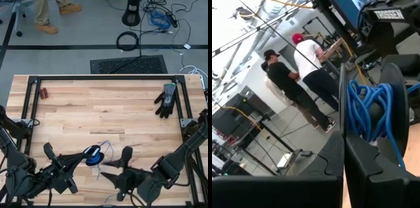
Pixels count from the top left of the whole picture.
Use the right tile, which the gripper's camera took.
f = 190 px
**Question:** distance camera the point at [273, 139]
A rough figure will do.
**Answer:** 123in

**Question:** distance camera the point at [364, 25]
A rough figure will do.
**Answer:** 18in

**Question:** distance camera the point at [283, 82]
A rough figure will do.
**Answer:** 113in

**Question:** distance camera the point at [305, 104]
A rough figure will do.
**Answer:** 120in

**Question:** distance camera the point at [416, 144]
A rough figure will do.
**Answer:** 24in

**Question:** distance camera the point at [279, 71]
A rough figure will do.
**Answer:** 111in

